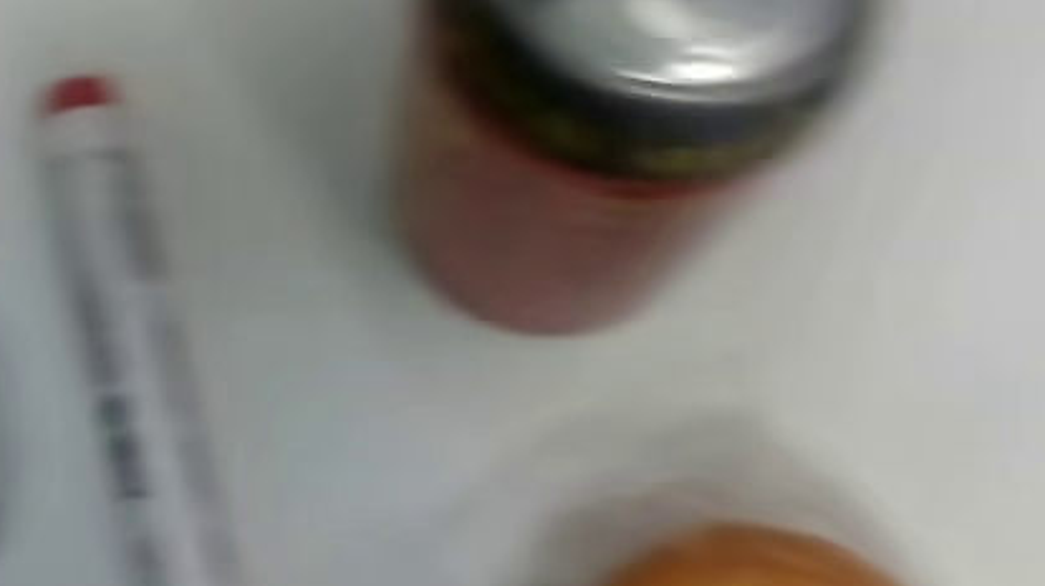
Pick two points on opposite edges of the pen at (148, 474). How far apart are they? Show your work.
Physical size: about 1.8 cm
Endpoints: (110, 484), (213, 459)
Apparent size = sqrt((213 - 110)^2 + (484 - 459)^2) = 106 px
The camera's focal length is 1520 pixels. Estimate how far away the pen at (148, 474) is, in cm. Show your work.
Depth = focal length * physical size / apparent size = 1520 * 1.8 / 106 = 25.8 cm
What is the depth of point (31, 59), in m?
0.285
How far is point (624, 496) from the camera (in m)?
0.281
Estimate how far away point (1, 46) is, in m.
0.284
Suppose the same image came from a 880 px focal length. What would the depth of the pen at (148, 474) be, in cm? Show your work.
Depth = focal length * physical size / apparent size = 880 * 1.8 / 106 = 14.9 cm
